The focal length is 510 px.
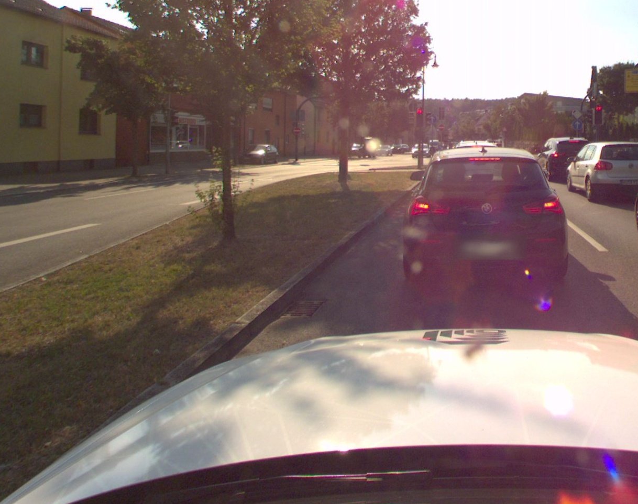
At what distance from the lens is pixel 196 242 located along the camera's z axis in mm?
8112

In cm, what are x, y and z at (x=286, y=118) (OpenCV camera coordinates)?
(-323, -1382, 5498)

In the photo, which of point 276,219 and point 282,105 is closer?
point 276,219

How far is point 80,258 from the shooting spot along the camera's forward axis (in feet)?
26.3

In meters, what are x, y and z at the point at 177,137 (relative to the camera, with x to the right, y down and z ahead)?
(-9.92, -8.55, 40.76)

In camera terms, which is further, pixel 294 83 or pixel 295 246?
pixel 294 83

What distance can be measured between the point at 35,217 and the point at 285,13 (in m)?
8.87

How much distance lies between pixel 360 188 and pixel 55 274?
33.2 ft

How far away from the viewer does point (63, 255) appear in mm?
8264

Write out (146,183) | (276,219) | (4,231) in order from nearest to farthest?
1. (276,219)
2. (4,231)
3. (146,183)

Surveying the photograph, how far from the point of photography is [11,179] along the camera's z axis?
2444cm

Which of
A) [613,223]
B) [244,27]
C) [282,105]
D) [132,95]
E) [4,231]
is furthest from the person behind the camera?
[282,105]

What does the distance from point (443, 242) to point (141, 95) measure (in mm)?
22610

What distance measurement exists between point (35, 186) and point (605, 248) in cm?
2084

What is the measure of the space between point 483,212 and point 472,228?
0.60ft

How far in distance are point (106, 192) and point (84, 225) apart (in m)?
8.24

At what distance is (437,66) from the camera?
28426 millimetres

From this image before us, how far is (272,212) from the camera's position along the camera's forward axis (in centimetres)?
1084

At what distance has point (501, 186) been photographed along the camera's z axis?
4.75 metres

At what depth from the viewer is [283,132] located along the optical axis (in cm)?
5458

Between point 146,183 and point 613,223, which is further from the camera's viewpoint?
point 146,183

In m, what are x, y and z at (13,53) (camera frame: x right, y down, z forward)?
(-12.60, -8.62, 24.72)

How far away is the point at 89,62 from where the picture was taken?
75.4ft
